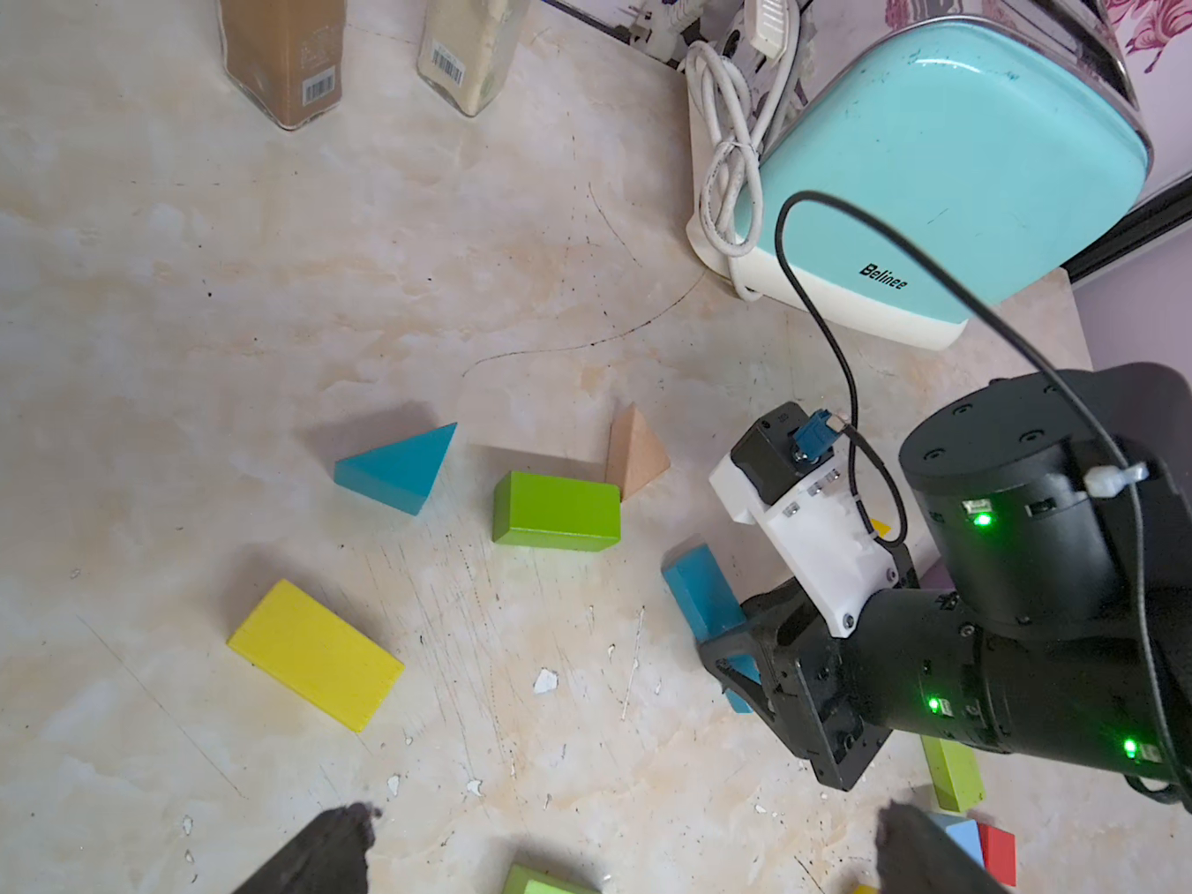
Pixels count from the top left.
If a detector's box for the green bar @ (x=955, y=774) landed squarely on the yellow block @ (x=290, y=637), is the box displaced to the right or left of where it belongs?
Answer:
Left
If the photo is rotated 180 degrees, on which side of the yellow block @ (x=290, y=637) does the green bar @ (x=955, y=774) appear, right or left?
Answer:
Left
Suppose a lens blur is added that grows stronger with distance from the camera. Which of the yellow block @ (x=290, y=637) or the green bar @ (x=955, y=774) would be more blurred?
Answer:
The green bar
In a coordinate system for this image where y increases upward, would the green bar @ (x=955, y=774) get a higher y value than the yellow block @ (x=290, y=637)?
Answer:
No
